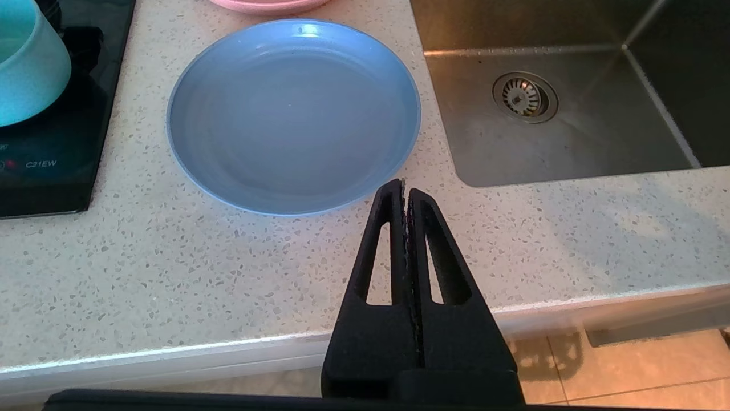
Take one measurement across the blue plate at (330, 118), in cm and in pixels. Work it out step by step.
Physical size ≈ 19.1 cm
Edges: (166, 118), (420, 118)
Size in the image = 420 − 166 = 254 px
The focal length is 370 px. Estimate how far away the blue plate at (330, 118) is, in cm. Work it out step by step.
Depth = focal length × physical size ÷ size in the image = 370 × 19.1 ÷ 254 = 27.8 cm
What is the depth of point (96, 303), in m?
0.232
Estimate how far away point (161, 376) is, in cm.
27.3
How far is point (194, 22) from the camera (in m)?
0.344
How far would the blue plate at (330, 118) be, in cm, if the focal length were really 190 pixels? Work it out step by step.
Depth = focal length × physical size ÷ size in the image = 190 × 19.1 ÷ 254 = 14.3 cm
